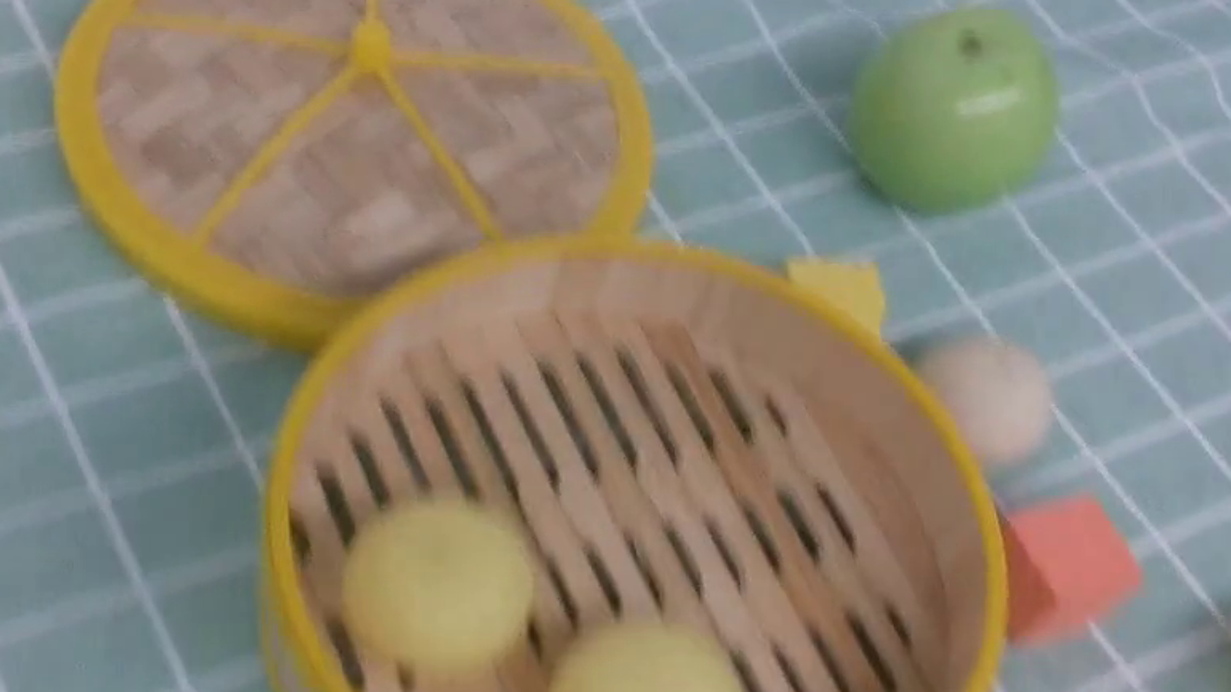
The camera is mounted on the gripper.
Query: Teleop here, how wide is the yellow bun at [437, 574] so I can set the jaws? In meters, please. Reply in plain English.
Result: Something like 0.055 m.
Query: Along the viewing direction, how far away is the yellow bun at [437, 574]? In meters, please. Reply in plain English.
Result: 0.403 m or so.
